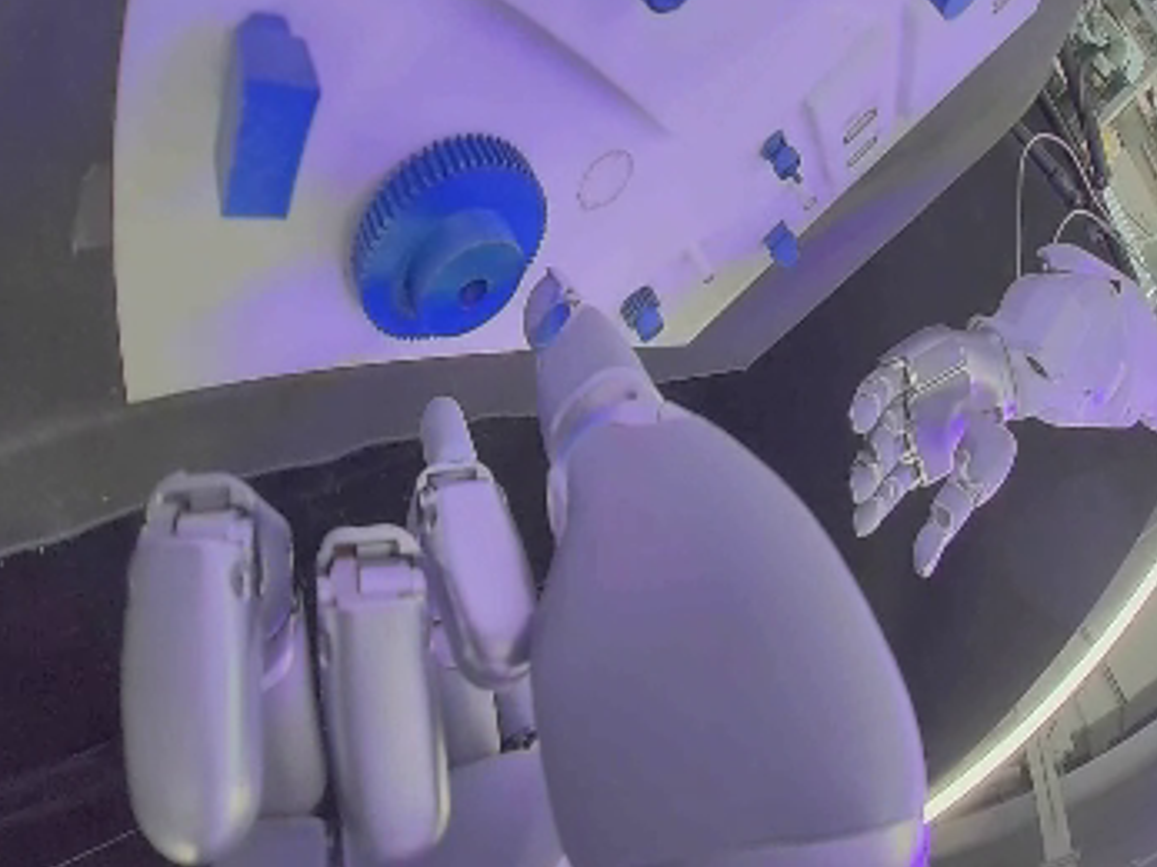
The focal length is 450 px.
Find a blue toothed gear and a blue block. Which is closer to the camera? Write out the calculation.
Blue toothed gear: at (448, 238), depth ~ 10.8 cm
Blue block: at (271, 81), depth ~ 4.5 cm
Comparison: 4.5 < 10.8
Answer: blue block
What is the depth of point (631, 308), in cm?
24.1
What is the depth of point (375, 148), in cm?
8.9
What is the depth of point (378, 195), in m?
0.100
